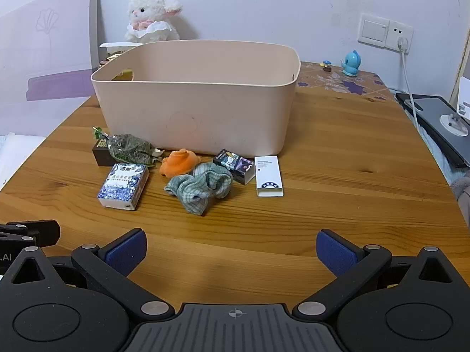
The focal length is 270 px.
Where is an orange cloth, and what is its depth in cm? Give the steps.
Location: (180, 161)
Endpoints: (175, 151), (182, 174)
Size in the image = √((182 − 175)² + (174 − 151)²) = 24 px
True size ≈ 2.8 cm
Depth = focal length × true size / size in the image = 270 × 2.8 / 24 = 31.5 cm
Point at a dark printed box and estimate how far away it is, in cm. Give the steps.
Location: (241, 168)
Endpoints: (220, 151), (252, 177)
Size in the image = √((252 − 220)² + (177 − 151)²) = 41 px
True size ≈ 5.4 cm
Depth = focal length × true size / size in the image = 270 × 5.4 / 41 = 35.6 cm
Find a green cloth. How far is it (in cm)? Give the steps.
Location: (208, 180)
Endpoints: (180, 201), (224, 168)
Size in the image = √((224 − 180)² + (201 − 168)²) = 55 px
True size ≈ 5.8 cm
Depth = focal length × true size / size in the image = 270 × 5.8 / 55 = 28.5 cm
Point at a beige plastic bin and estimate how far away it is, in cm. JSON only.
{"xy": [198, 96], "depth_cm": 29.9}
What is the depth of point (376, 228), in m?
0.279
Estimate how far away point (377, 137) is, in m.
0.424
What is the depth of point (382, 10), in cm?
56.5
